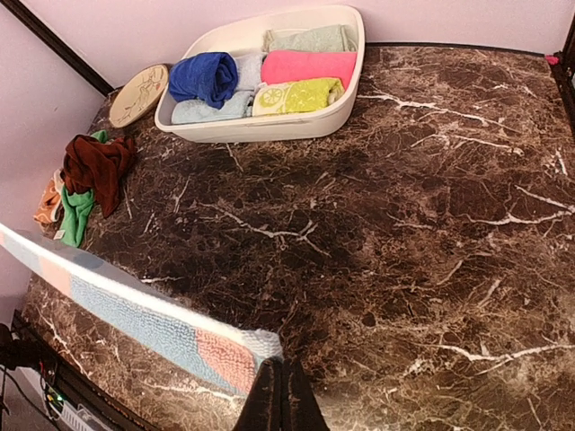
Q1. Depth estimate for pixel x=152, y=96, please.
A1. Along the camera's viewing axis, pixel x=152, y=96 is 25.9 inches out.

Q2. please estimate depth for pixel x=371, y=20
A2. Seen from the camera, pixel x=371, y=20 lies at a depth of 18.0 inches.

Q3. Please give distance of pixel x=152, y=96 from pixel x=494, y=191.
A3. As the crow flies, pixel x=152, y=96 to pixel x=494, y=191 is 28.1 inches.

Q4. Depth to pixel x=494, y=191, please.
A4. Pixel x=494, y=191 sits 12.8 inches from the camera.

